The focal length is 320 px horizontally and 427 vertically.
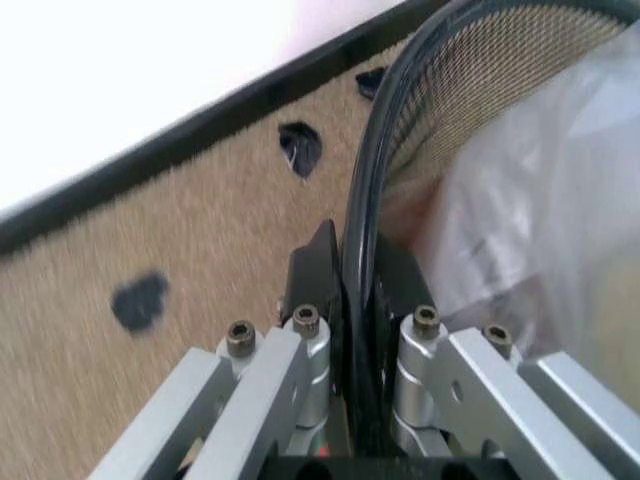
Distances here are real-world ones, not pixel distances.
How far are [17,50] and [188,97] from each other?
13.5 cm

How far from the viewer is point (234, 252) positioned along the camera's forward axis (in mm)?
382

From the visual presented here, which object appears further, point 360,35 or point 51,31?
point 360,35

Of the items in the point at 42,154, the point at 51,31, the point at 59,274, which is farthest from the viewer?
the point at 59,274

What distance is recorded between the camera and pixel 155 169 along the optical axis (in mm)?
381

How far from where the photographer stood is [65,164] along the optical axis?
31.5cm

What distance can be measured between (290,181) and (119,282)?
0.216 metres

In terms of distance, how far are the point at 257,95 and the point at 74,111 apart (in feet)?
0.600

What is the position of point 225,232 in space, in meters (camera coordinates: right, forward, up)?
(-0.111, 0.387, 0.008)

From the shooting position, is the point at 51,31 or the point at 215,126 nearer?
the point at 51,31

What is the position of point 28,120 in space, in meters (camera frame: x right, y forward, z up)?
(-0.241, 0.266, 0.075)

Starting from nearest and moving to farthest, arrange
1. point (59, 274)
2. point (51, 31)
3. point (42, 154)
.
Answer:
1. point (51, 31)
2. point (42, 154)
3. point (59, 274)

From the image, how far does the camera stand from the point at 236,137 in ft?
1.345

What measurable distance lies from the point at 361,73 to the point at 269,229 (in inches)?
8.07

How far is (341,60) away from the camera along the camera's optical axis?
0.420 metres

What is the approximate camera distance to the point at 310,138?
0.418 metres

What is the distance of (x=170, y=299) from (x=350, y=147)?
25.8 cm

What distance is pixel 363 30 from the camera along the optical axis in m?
0.403

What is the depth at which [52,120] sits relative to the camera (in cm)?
27.7

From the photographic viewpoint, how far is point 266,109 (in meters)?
0.410

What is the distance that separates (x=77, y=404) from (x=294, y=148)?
1.052 ft

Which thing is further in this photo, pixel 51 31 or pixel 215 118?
pixel 215 118

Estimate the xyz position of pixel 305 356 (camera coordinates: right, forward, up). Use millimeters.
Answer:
(-3, 83, -22)
